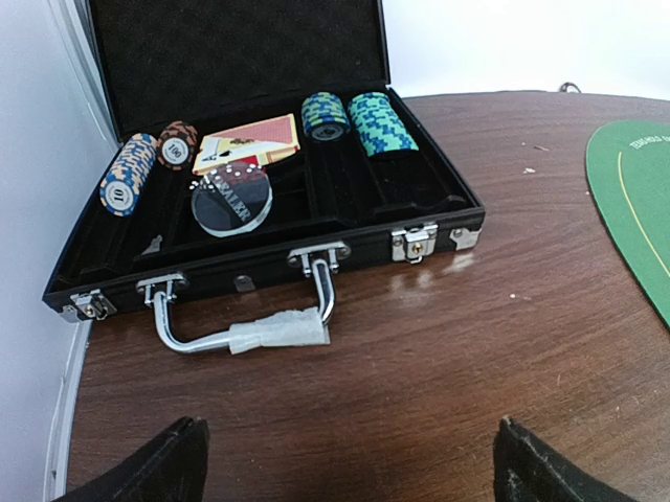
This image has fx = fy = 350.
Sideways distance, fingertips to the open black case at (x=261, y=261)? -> 4.8 centimeters to the left, more or less.
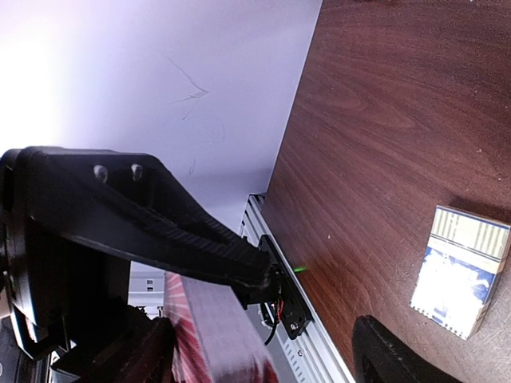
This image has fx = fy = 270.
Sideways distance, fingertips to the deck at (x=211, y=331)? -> 1.2 centimeters to the left, more or less.
